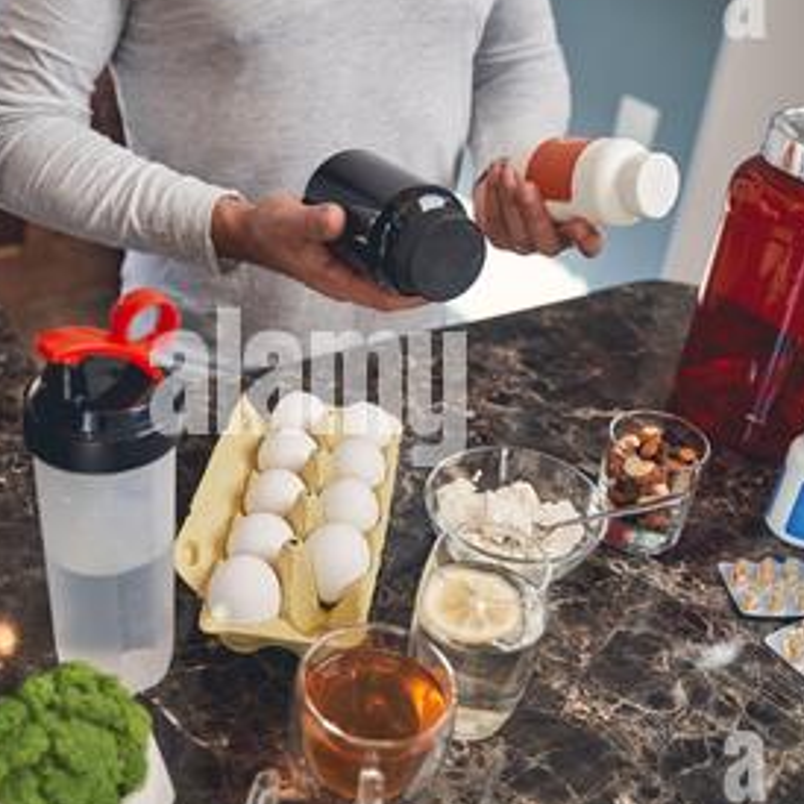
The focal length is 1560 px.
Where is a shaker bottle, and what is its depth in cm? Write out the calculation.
Location: (107, 491)
Endpoints: (115, 306), (130, 688)
Apparent size = sqrt((130 - 115)^2 + (688 - 306)^2) = 382 px
Physical size ≈ 19.4 cm
Depth = focal length * physical size / apparent size = 1560 * 19.4 / 382 = 79.2 cm
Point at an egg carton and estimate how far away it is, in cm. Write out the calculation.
Location: (294, 556)
Endpoints: (245, 397), (297, 652)
Apparent size = sqrt((297 - 245)^2 + (652 - 397)^2) = 260 px
Physical size ≈ 15.6 cm
Depth = focal length * physical size / apparent size = 1560 * 15.6 / 260 = 93.6 cm
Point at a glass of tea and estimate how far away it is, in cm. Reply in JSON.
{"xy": [374, 717], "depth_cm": 79.7}
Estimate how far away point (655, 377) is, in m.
1.189
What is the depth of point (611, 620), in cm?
93.6
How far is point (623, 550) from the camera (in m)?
0.990
